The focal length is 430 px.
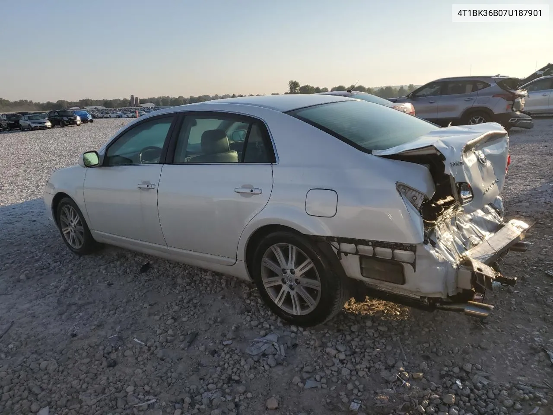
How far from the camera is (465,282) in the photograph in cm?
265

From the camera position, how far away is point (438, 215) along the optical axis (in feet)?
9.17

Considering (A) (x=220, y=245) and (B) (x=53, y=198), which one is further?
(B) (x=53, y=198)

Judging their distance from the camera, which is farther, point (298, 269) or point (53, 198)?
point (53, 198)

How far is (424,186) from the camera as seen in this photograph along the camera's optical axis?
2.69 meters

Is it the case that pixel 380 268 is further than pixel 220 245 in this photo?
No

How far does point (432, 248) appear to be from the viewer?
2633 millimetres

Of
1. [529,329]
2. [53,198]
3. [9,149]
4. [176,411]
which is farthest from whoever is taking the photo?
[9,149]

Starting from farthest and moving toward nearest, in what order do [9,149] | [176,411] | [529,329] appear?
[9,149] > [529,329] > [176,411]

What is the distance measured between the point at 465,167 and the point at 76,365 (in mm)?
2986

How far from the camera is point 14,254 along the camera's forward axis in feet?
16.5

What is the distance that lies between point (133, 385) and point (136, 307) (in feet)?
3.49

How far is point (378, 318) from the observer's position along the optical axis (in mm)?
3314

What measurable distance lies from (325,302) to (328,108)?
1587mm

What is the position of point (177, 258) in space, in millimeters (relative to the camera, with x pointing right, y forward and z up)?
(-921, 3979, -476)

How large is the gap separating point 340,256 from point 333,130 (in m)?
0.92

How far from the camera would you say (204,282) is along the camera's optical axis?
413cm

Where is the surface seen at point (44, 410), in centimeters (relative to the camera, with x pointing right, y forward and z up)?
(-141, 260, -124)

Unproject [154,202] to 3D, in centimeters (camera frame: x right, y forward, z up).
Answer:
(-111, 389, 5)

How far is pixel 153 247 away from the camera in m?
4.11

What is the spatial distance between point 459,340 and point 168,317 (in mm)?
2251

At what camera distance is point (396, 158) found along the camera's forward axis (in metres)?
2.80

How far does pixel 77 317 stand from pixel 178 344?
3.47ft
